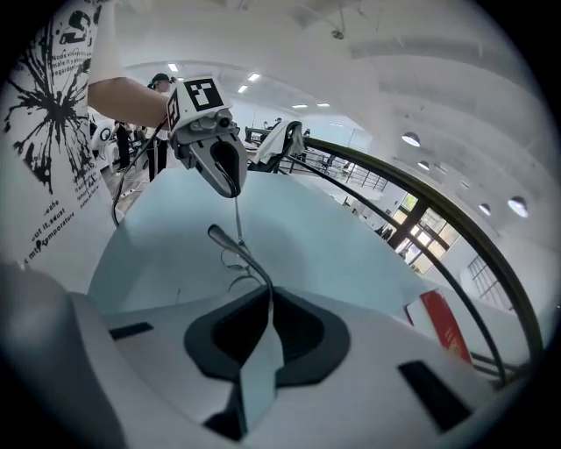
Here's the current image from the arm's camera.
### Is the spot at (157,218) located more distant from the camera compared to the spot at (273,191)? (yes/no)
no

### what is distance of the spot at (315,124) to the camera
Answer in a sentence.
Relative to the camera, the spot at (315,124) sits at a depth of 479.5 cm.

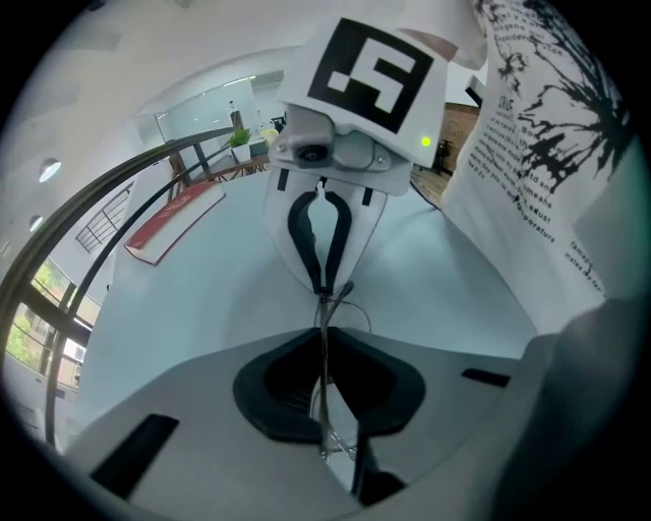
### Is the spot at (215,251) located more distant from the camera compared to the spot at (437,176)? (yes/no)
no

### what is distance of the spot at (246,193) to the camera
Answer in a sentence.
Relative to the camera, the spot at (246,193) sits at a depth of 38.8 cm.

